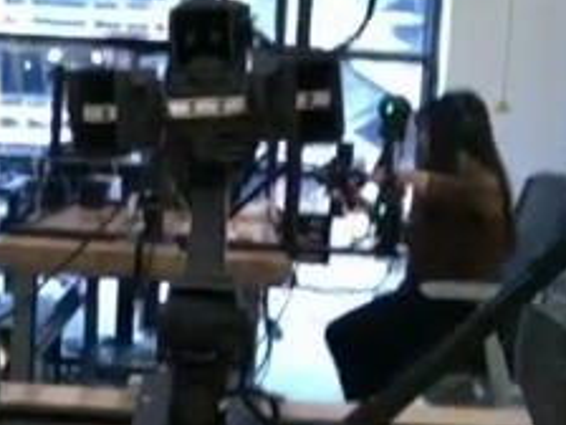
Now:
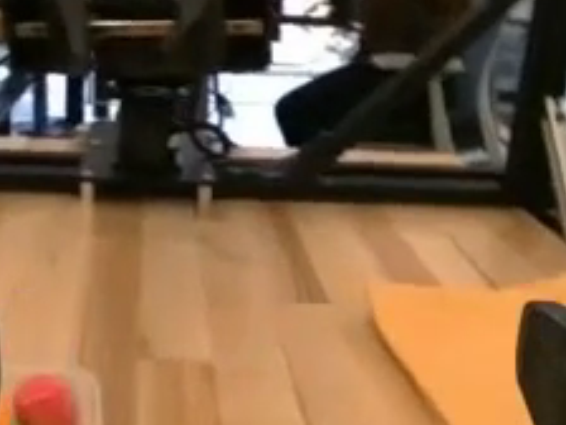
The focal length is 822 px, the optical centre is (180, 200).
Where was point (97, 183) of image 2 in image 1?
out of view
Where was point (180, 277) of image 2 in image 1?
out of view
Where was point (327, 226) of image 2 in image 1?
out of view
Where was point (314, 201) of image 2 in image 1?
out of view
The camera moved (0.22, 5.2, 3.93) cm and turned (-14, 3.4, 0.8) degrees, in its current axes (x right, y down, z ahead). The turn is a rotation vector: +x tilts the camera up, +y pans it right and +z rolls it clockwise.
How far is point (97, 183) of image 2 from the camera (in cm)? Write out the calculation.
In image 1: out of view, so can't triangulate
Depth ≈ 75.4 cm
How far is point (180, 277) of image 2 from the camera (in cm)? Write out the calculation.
In image 1: out of view, so can't triangulate
Depth ≈ 60.1 cm
